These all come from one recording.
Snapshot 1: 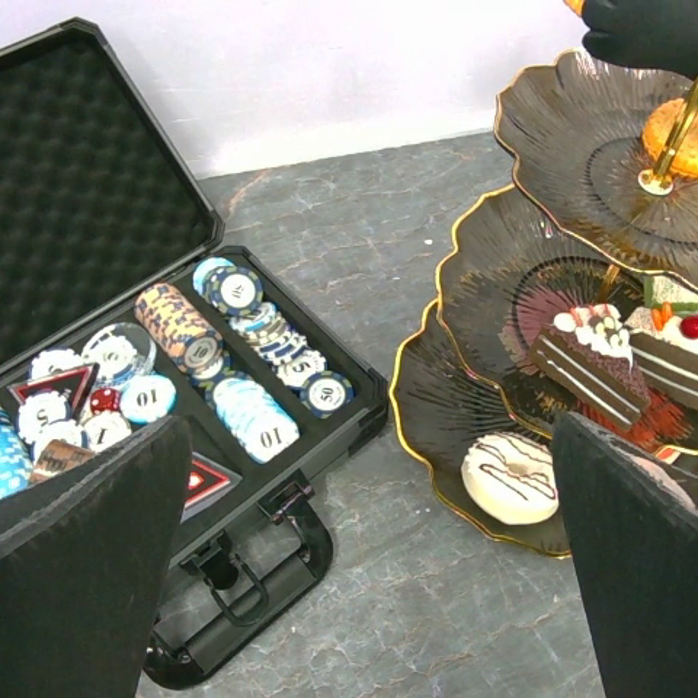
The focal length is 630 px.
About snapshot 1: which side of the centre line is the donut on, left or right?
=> right
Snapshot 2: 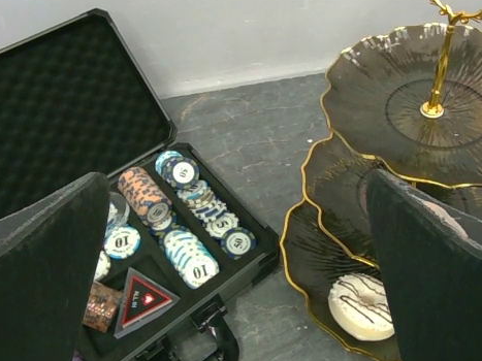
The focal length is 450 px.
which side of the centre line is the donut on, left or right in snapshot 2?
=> right
